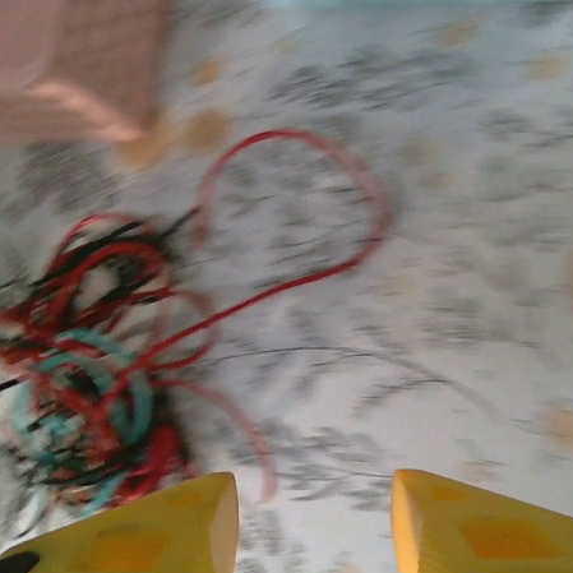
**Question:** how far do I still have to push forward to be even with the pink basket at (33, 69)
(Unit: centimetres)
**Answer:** 16.8 centimetres

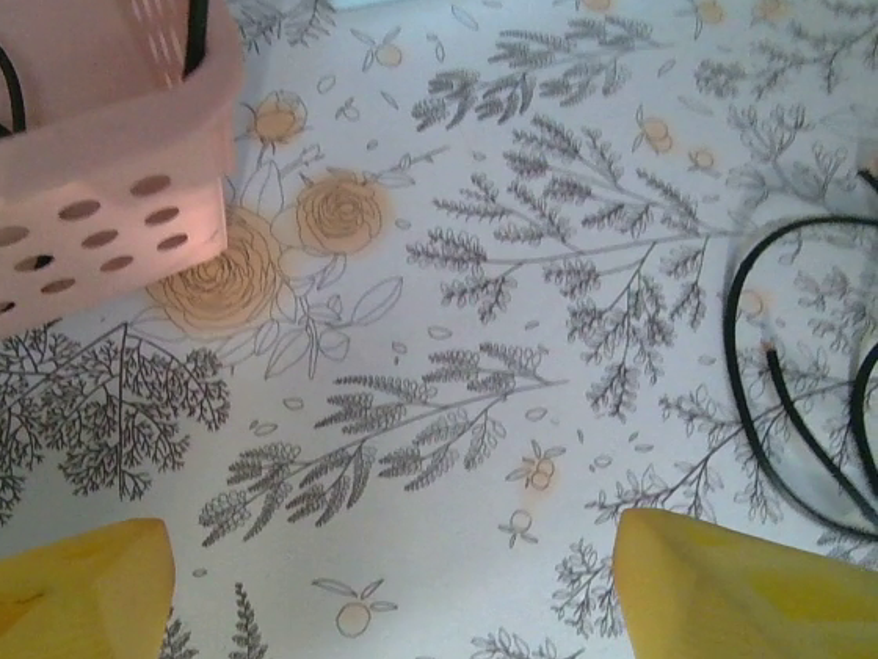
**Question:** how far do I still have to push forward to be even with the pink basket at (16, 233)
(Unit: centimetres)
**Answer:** 4.5 centimetres

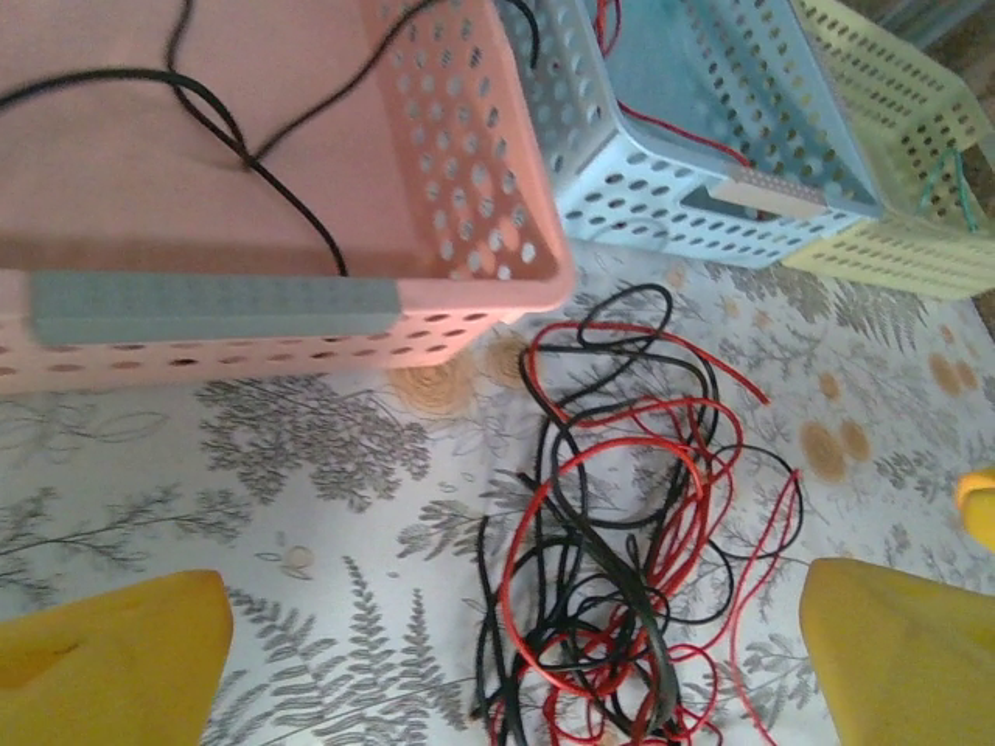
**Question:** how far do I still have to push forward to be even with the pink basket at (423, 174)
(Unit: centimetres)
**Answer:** 20.9 centimetres

